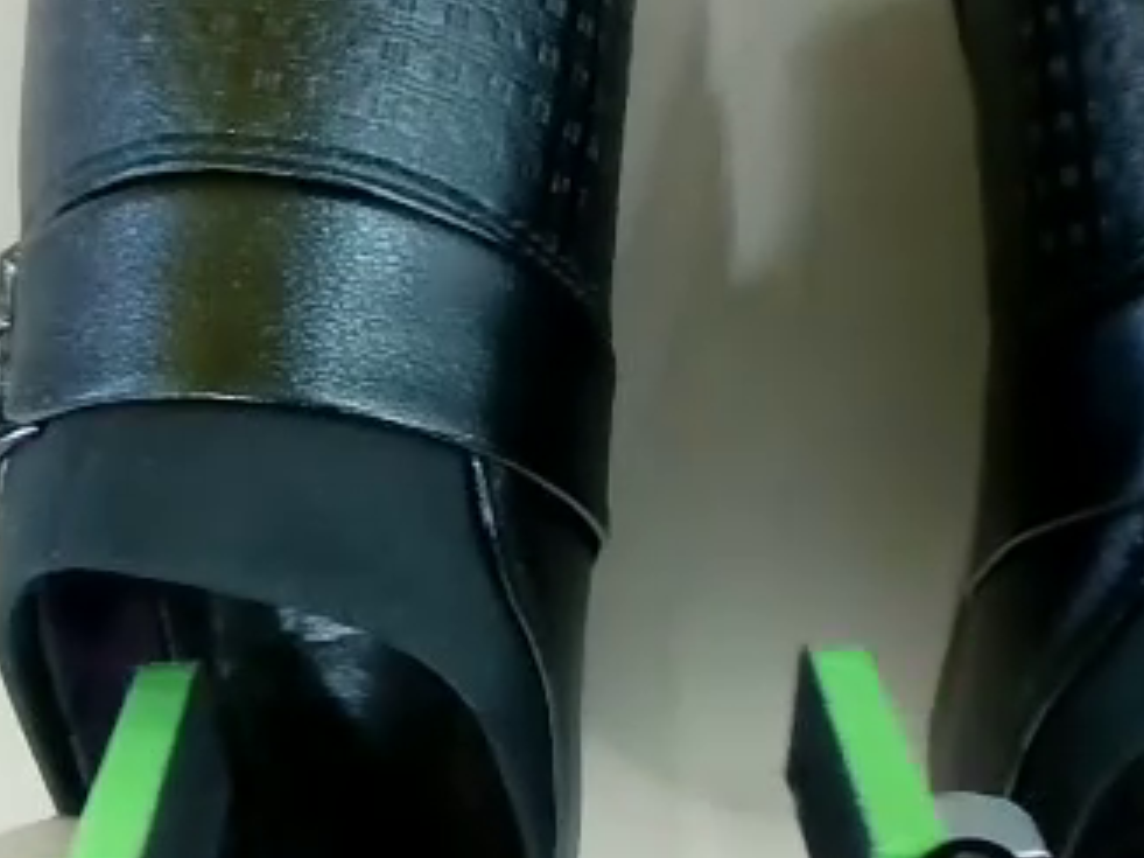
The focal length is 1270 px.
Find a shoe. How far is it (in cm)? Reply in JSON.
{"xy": [295, 351], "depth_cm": 12.2}
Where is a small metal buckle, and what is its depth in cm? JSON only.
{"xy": [8, 429], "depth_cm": 12.9}
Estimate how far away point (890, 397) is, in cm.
20.1
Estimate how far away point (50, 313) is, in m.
0.131
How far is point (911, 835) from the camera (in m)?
0.101
